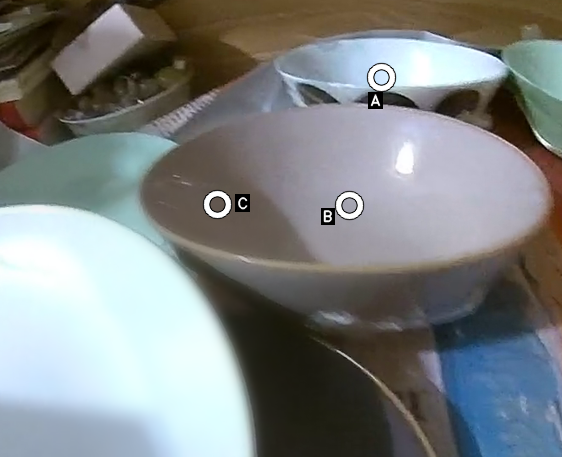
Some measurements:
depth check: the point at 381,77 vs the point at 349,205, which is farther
the point at 381,77
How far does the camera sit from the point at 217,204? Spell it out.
twenty-four centimetres
